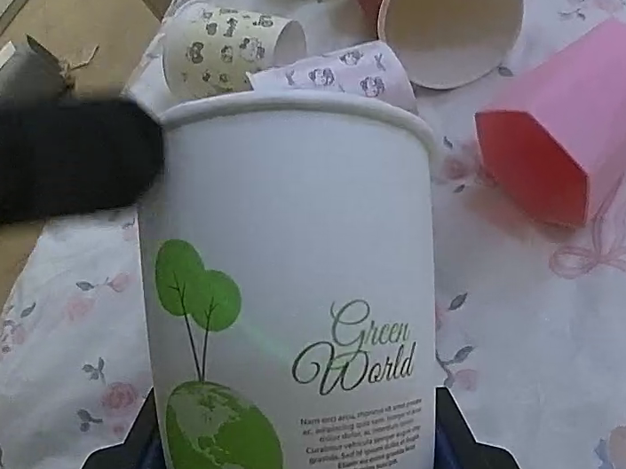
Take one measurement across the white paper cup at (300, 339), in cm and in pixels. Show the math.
Physical span ≈ 5.0 cm
Opposite edges: (149, 341), (433, 339)
Apparent span = √((433 - 149)² + (341 - 339)²) = 284 px
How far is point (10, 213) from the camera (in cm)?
6.7
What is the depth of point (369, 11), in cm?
29.0
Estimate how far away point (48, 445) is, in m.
0.265
